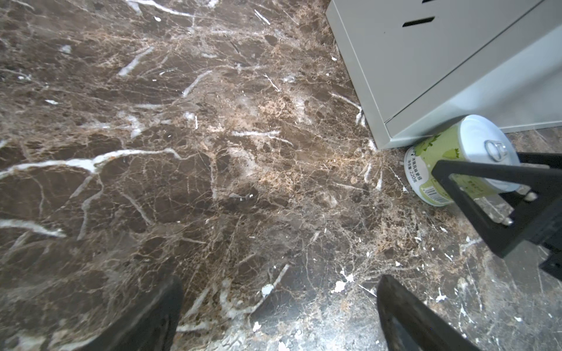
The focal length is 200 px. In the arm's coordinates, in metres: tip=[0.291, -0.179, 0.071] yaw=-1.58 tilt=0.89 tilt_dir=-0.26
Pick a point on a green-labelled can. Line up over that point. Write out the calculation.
Green-labelled can: pixel (447, 146)
Spot straight below the gripper: (252, 278)
Offset right in the picture ≈ 0.175 m
Offset up in the picture ≈ 0.106 m
Picture right, in the arm's axes = (cos(yaw), sin(yaw)) = (cos(-1.58), sin(-1.58)) = (-0.009, -1.000)
Picture up, in the arm's axes = (-sin(yaw), cos(yaw)) = (1.000, -0.009)
Move = offset right * picture right + offset up * picture up = 0.175 * (-0.009, -1.000) + 0.106 * (1.000, -0.009) = (0.104, -0.176) m
Target = tip + move = (0.291, -0.179) + (0.104, -0.176) = (0.395, -0.355) m
Length of the move = sqrt(0.104^2 + (-0.176)^2) = 0.204 m
Lined up already (within 0.02 m)? 0.204 >= 0.02, so no
